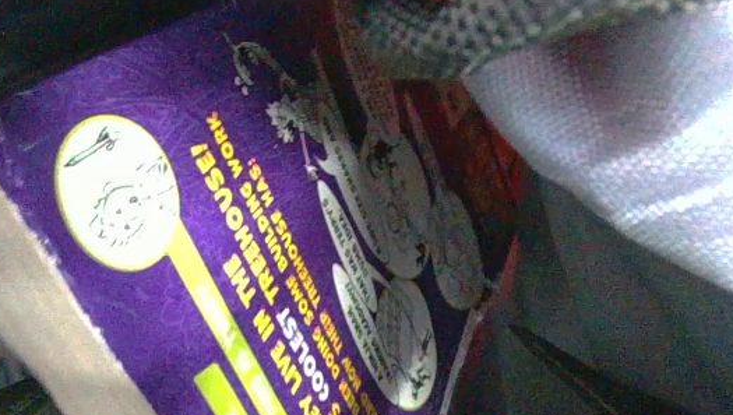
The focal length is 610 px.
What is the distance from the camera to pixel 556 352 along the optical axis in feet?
0.395

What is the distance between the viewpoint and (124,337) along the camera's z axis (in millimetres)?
86

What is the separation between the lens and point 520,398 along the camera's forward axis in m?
0.129

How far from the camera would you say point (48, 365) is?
0.089m

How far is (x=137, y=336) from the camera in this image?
8.8 centimetres

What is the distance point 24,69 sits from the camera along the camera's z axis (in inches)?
5.69

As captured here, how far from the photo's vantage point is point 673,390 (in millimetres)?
100

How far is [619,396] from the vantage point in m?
0.096

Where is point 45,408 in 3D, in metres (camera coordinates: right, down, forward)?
(-0.052, 0.032, 0.093)

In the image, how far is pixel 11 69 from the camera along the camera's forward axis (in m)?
0.142
